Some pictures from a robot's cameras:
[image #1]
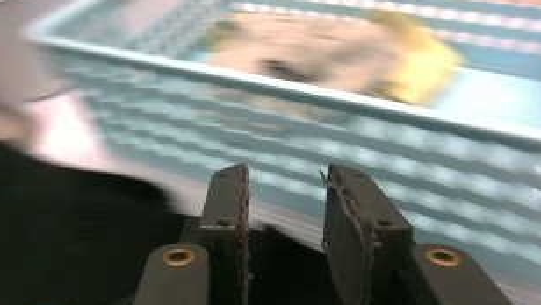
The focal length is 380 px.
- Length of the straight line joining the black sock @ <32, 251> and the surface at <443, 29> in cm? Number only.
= 31.2
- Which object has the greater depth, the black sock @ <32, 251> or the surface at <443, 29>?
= surface at <443, 29>
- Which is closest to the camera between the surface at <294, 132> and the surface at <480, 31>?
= surface at <294, 132>
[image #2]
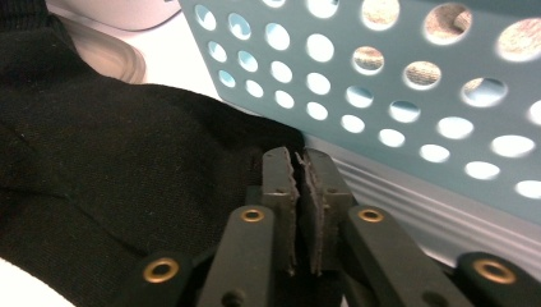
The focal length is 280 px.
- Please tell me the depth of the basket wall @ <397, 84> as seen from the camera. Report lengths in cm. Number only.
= 8.1
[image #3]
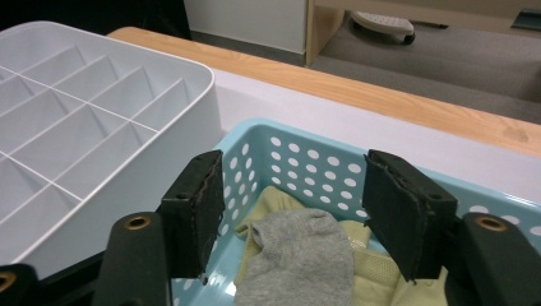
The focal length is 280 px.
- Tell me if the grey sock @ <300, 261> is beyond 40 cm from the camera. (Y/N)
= N
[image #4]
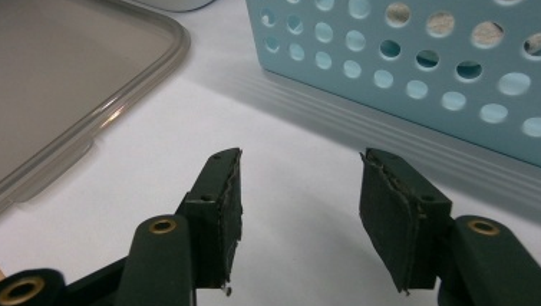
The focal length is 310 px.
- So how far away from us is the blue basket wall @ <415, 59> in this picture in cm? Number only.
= 12.2
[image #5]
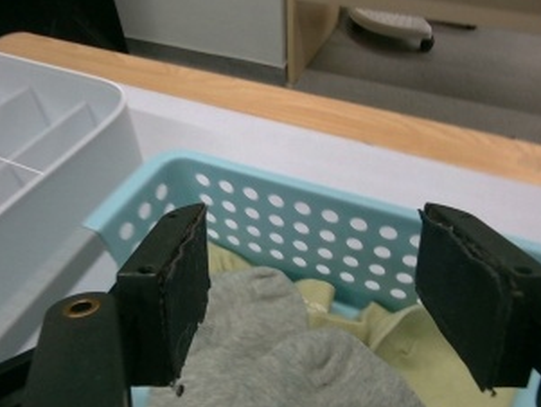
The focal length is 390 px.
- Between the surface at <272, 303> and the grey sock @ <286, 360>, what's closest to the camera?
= grey sock @ <286, 360>
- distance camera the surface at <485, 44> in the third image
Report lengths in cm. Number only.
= 159.3
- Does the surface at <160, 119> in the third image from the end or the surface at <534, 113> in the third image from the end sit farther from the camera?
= surface at <534, 113> in the third image from the end
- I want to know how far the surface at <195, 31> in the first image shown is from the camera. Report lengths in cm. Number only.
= 31.7
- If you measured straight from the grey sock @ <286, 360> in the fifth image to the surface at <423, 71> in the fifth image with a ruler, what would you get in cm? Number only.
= 164.1
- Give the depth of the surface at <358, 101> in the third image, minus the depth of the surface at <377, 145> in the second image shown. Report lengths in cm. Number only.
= 27.0
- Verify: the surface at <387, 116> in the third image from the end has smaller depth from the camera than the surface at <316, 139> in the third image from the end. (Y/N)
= N
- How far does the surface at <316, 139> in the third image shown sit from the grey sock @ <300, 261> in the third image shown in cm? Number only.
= 8.3
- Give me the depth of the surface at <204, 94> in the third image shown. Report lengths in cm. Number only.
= 24.3
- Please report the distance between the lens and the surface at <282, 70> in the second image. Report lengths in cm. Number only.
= 10.3
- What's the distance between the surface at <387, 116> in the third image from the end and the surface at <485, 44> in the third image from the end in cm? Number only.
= 178.0
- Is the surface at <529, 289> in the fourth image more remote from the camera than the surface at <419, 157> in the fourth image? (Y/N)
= N
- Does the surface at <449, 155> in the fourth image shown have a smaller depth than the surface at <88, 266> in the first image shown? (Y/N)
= Y
